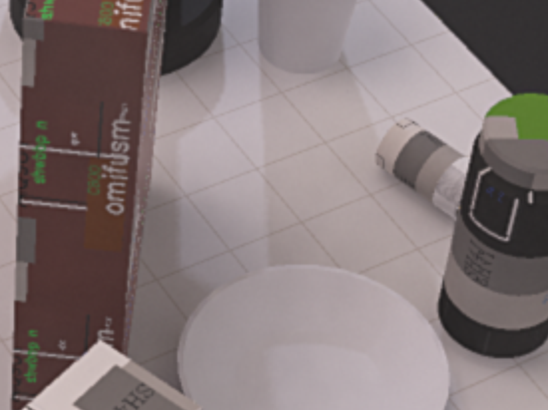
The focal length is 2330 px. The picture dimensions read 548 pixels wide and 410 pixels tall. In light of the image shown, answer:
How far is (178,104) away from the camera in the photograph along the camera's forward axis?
1.391 m

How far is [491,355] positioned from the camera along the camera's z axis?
4.161 feet

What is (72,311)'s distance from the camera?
1.132 meters

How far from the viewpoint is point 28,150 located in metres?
1.055

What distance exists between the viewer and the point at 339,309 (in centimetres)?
127.5
